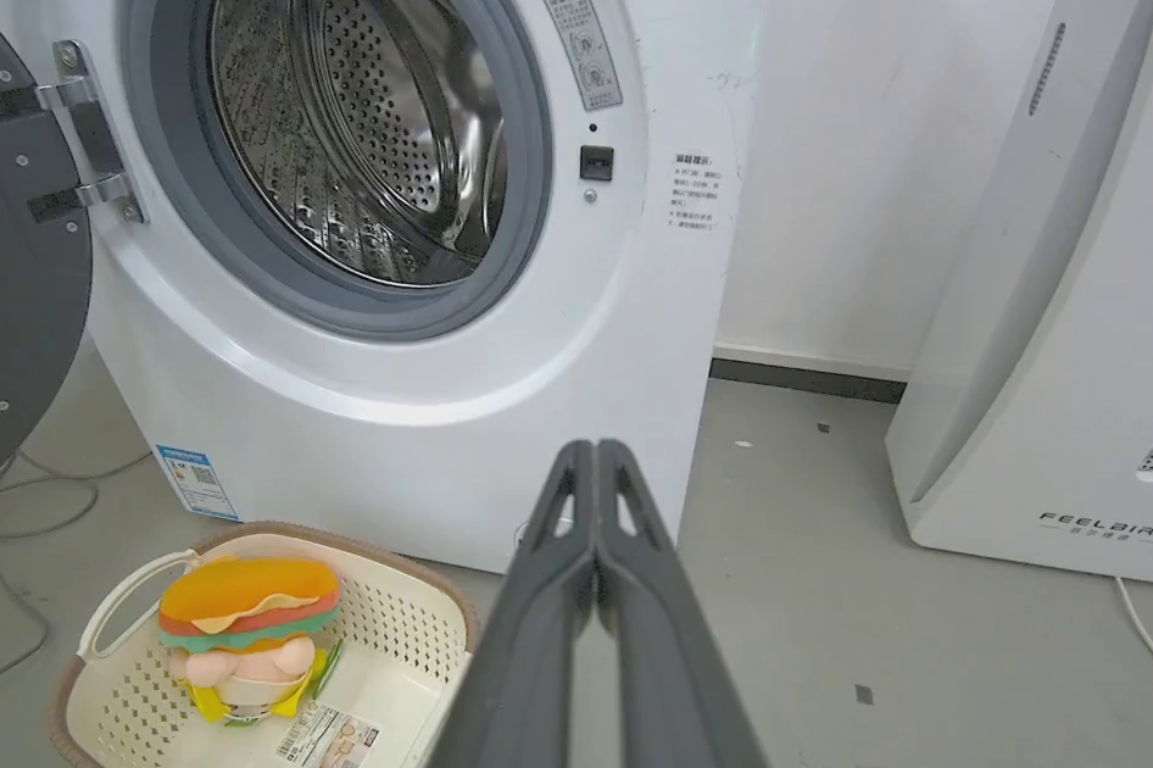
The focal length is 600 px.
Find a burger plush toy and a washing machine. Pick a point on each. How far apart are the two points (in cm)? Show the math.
Burger plush toy: pixel (241, 610), depth ≈ 50.0 cm
Washing machine: pixel (377, 193), depth ≈ 82.8 cm
Offset in the image plane ≈ 47.5 cm
Depth offset = 82.8 - 50.0 = 32.8 cm
Distance = √(offset in the image plane² + depth offset²) = √(47.5² + 32.8²) = 57.7 cm
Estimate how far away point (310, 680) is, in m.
0.566
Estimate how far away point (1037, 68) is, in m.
0.553
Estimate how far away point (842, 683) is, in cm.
62.0
